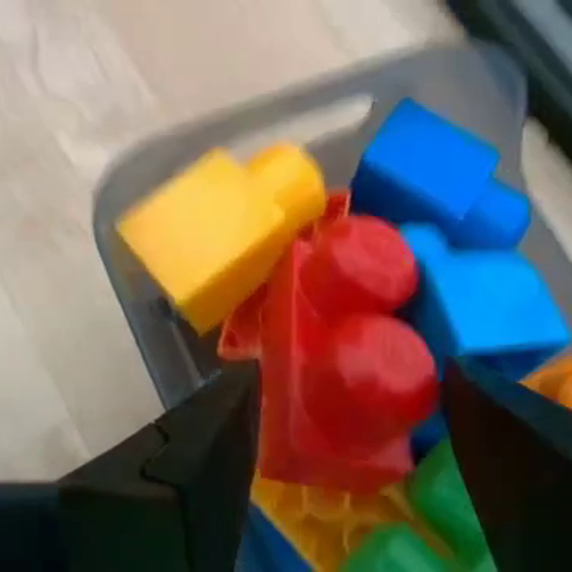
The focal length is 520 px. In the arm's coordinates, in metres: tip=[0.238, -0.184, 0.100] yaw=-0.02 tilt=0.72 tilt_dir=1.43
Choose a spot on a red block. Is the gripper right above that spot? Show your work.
Red block: at (345, 358)
Going straight down, the gripper lands at: (350, 376)
Error right in the picture ≈ 0.000 m
Error up in the picture ≈ 0.004 m
Picture right, in the arm's axes = (cos(yaw), sin(yaw)) = (cos(-0.02), sin(-0.02)) = (1.000, -0.020)
Picture up, in the arm's axes = (-sin(yaw), cos(yaw)) = (0.020, 1.000)
Move = error right × picture right + error up × picture up = 0.000 × (1.000, -0.020) + 0.004 × (0.020, 1.000) = (0.000, 0.004) m
New position = tip + move = (0.238, -0.184) + (0.000, 0.004) = (0.238, -0.180) m
Distance to move = √(0.000² + 0.004²) = 0.004 m
Lined up (within 0.02 m)? 0.004 < 0.02, so yes
